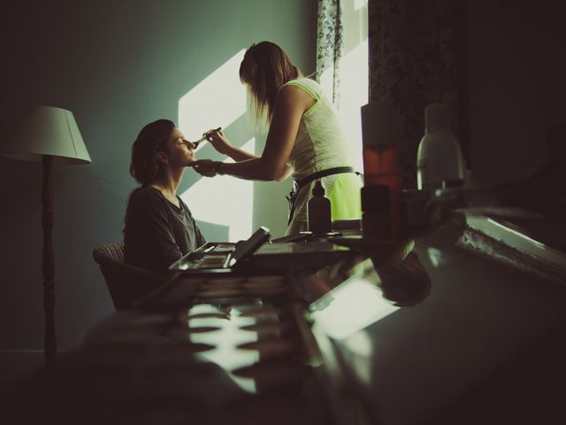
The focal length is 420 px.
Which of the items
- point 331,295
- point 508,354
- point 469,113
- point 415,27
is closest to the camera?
point 508,354

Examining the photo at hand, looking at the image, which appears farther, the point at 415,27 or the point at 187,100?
the point at 187,100

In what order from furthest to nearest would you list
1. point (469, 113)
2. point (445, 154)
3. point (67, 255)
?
point (67, 255)
point (469, 113)
point (445, 154)

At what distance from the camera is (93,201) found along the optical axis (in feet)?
8.52

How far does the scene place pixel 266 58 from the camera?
1.55 metres

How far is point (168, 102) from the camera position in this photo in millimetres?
2656

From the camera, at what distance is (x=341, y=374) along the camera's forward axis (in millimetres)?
262

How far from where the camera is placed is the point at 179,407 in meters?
0.24

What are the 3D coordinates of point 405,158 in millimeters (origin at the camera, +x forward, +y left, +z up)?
(1607, -471, 206)

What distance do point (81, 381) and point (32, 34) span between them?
3.01 meters

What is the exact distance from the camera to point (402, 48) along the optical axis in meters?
1.61

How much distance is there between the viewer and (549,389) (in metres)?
0.31

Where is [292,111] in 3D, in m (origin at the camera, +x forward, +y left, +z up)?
(1.37, -0.03, 0.33)

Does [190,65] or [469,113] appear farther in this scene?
[190,65]

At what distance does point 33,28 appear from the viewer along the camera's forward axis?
261cm

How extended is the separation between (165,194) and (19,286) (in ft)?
4.52

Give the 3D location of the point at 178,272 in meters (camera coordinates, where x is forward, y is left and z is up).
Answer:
(0.71, 0.18, -0.10)

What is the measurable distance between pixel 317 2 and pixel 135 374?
9.44 feet

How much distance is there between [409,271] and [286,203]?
6.89 ft

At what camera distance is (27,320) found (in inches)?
99.5

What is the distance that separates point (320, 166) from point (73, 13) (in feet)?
7.10

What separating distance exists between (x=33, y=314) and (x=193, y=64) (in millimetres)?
1834
